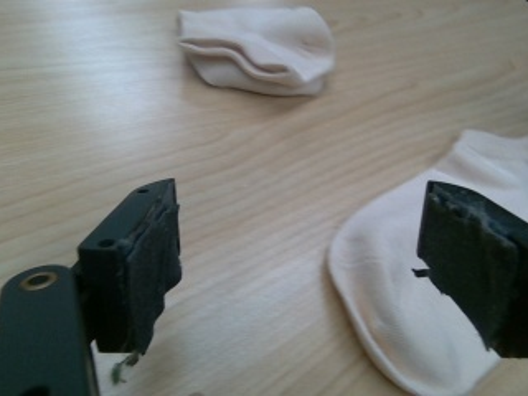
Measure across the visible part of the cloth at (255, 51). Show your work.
Physical size ~ 9.4 cm
Opposite edges: (183, 51), (332, 51)
Size in pixels = 332 - 183 = 149 px
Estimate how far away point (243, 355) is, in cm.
11.9
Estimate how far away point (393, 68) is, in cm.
26.8
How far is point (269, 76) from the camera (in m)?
0.196
